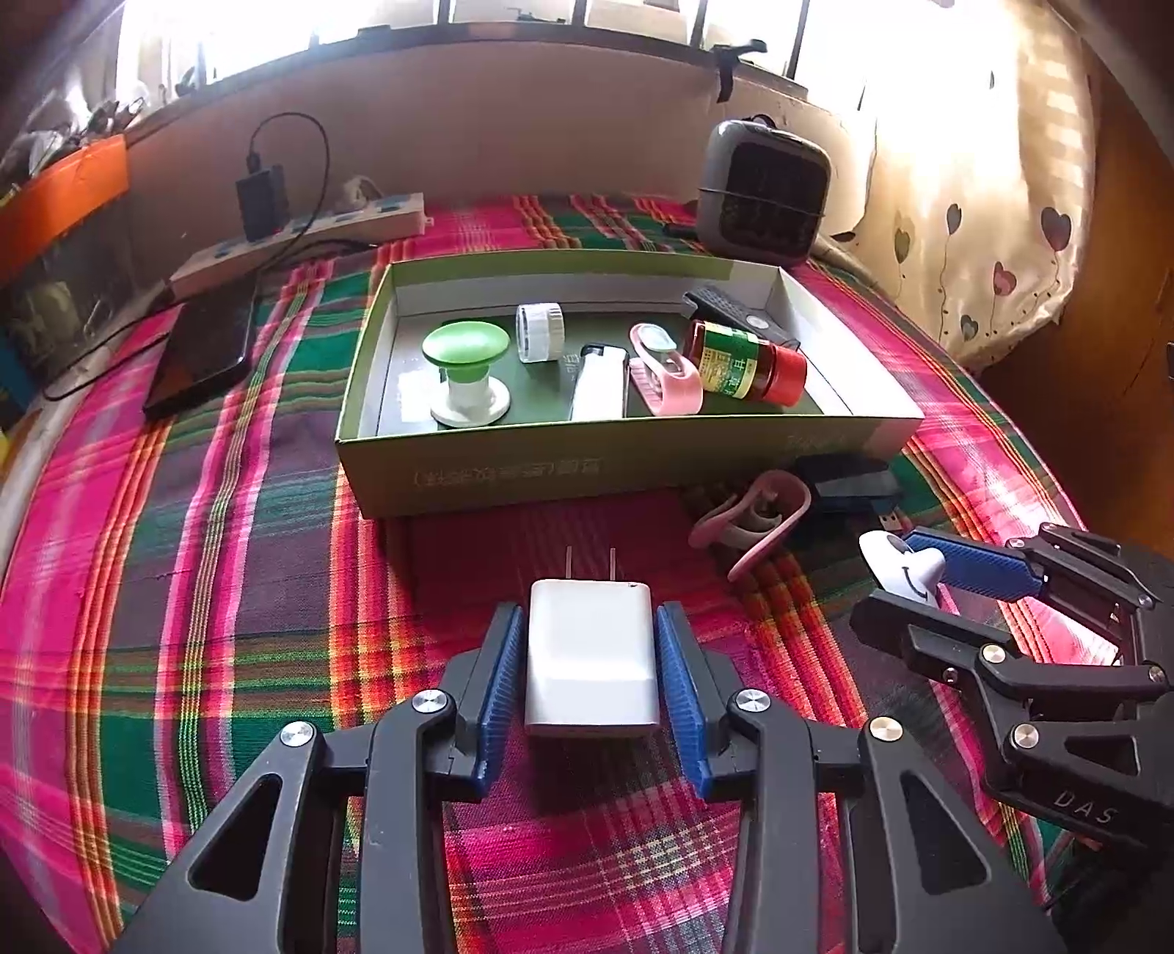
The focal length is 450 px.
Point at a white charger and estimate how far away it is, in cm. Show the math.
Location: (588, 643)
Edges: (527, 642), (653, 642)
Span in the image = 653 - 527 = 126 px
Real span ~ 3.1 cm
Depth = focal length * real span / span in the image = 450 * 3.1 / 126 = 11.1 cm
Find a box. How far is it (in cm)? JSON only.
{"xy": [401, 461], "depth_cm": 12.3}
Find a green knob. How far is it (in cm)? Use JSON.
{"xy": [462, 349], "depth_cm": 15.4}
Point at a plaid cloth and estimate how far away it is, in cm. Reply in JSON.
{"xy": [202, 591], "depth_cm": 11.7}
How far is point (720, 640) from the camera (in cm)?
13.1
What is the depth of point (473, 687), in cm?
8.3
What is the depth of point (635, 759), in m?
0.107
